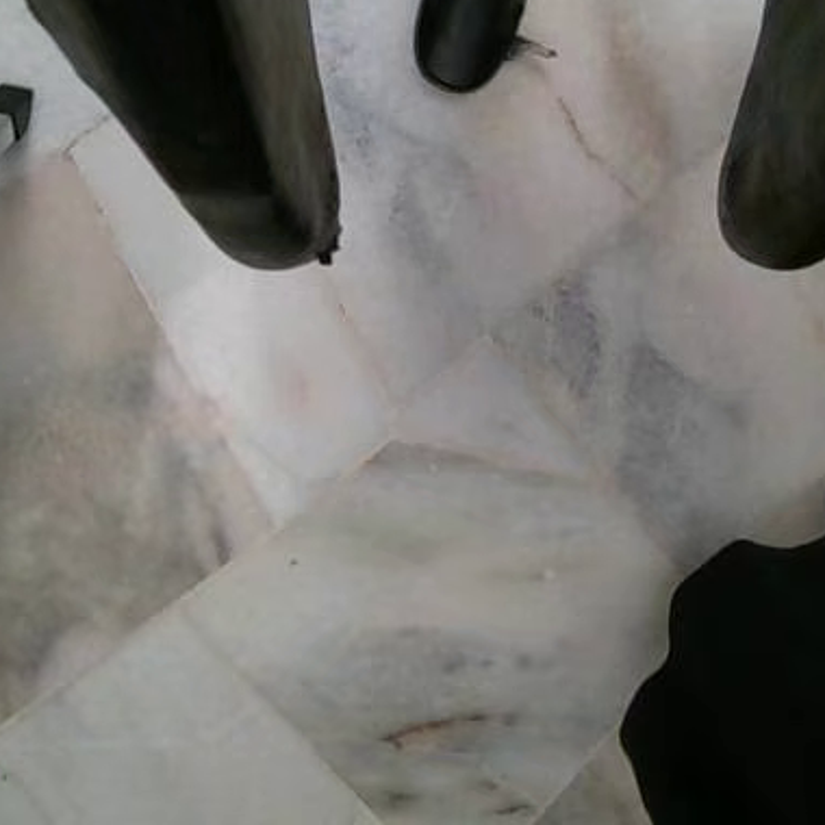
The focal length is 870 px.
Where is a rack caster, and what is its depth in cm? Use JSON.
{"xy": [470, 11], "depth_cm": 57.4}
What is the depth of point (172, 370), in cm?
63.2
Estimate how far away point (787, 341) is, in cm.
69.1
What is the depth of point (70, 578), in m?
0.638
